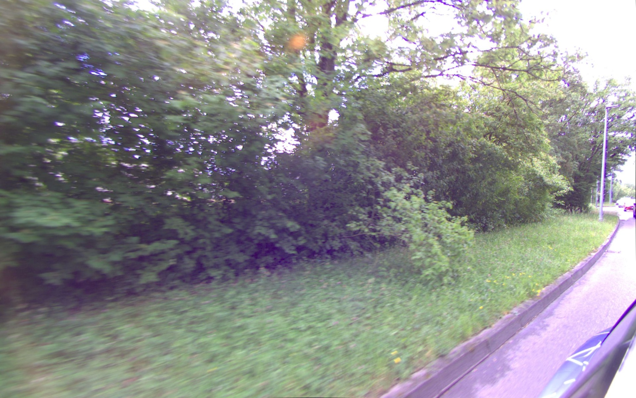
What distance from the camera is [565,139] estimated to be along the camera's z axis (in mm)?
24384

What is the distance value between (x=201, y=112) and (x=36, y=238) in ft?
6.51

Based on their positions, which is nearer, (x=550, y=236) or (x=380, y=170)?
(x=380, y=170)

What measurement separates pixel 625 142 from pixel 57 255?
1464 inches

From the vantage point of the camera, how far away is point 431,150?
8.21 meters

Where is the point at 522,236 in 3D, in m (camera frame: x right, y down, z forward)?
(5.80, 1.11, 9.12)

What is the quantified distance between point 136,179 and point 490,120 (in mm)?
9878

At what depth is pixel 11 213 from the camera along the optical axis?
2.95m

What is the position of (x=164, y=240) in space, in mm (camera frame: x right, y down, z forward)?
(-1869, 542, 4110)

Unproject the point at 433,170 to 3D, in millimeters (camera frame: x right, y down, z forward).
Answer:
(2962, -577, 8132)

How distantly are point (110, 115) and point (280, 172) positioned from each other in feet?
8.03

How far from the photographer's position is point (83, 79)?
3.15 m

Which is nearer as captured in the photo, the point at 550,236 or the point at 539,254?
the point at 539,254

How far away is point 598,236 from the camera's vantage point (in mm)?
9997

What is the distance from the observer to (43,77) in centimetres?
354

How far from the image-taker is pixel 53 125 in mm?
3323

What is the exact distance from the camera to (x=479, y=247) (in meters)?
6.89

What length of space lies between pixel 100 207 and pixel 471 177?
9547mm

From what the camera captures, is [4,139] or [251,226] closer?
[4,139]

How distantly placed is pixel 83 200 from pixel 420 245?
649cm

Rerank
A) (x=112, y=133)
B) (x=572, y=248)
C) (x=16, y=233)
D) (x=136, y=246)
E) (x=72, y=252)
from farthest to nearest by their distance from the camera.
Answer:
(x=572, y=248) > (x=136, y=246) > (x=112, y=133) > (x=72, y=252) > (x=16, y=233)

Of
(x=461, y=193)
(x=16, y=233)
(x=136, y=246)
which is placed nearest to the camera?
(x=16, y=233)

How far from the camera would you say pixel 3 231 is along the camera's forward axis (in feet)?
10.1
